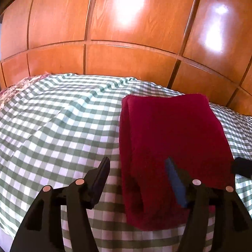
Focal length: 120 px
farther one between the wooden wardrobe panels @ <129, 60> and the green-and-white checked bedspread @ <56, 120>	the wooden wardrobe panels
depth at point <72, 51>	40.3 cm
camera-to-point <71, 92> distance	31.3 cm
point <132, 217> camera depth	10.7 cm
viewer distance to point <59, 82>	37.2 cm
depth reading for point <102, 154>	20.5 cm
